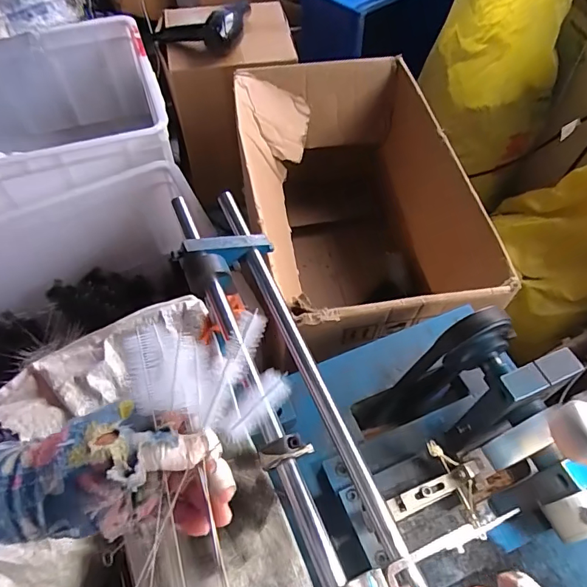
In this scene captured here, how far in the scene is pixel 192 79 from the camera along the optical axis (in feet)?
3.676

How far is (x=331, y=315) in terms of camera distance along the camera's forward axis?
0.564m

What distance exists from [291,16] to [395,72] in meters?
0.721

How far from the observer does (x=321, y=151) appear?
0.932 metres

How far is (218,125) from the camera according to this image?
1.215 metres

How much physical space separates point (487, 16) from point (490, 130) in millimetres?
233

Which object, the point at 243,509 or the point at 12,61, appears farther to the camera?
the point at 12,61

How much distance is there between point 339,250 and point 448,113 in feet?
1.262

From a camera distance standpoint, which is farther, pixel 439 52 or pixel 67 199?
pixel 439 52

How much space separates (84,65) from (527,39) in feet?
3.029

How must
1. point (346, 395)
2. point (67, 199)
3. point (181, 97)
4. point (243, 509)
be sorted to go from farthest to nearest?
point (181, 97), point (67, 199), point (346, 395), point (243, 509)

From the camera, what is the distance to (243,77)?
0.819 meters

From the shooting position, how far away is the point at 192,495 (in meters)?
0.313

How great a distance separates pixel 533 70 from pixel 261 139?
55.2cm

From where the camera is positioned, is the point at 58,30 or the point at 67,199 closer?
the point at 67,199

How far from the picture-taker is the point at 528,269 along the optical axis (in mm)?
1044

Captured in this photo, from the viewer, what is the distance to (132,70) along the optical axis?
3.640ft

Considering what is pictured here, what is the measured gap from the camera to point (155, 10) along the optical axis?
1433 mm

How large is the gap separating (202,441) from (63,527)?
0.091 metres

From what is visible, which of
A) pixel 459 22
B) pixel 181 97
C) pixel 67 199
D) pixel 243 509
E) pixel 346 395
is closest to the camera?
pixel 243 509

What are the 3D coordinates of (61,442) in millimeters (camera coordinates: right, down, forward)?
(-133, 85, 267)

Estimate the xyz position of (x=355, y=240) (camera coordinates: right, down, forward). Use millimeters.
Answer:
(127, -110, 967)

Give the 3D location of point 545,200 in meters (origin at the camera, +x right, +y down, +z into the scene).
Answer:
(0.556, -0.205, 1.031)
